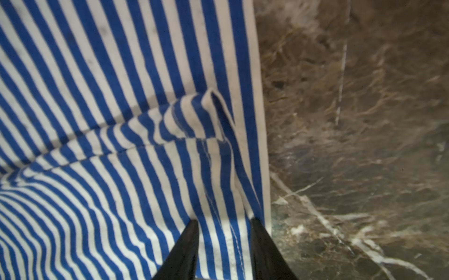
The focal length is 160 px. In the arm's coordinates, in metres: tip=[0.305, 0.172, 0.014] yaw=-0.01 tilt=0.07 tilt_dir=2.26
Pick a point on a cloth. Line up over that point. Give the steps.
Cloth: pixel (133, 134)
Spot straight below the gripper: (225, 228)
Offset right in the image ≈ -0.043 m
Offset up in the image ≈ 0.058 m
Image right, in the arm's axes = (cos(yaw), sin(yaw)) = (cos(-0.01), sin(-0.01)) = (1.000, -0.010)
Image up, in the arm's axes = (-sin(yaw), cos(yaw)) = (0.010, 1.000)
Move = offset right × image right + offset up × image up = -0.043 × (1.000, -0.010) + 0.058 × (0.010, 1.000) = (-0.042, 0.058) m
Target = tip + move = (0.305, 0.172) + (-0.042, 0.058) = (0.263, 0.230) m
Length of the move = √((-0.042)² + 0.058²) = 0.072 m
Lined up before moving (within 0.02 m)? 0.072 ≥ 0.02, so no
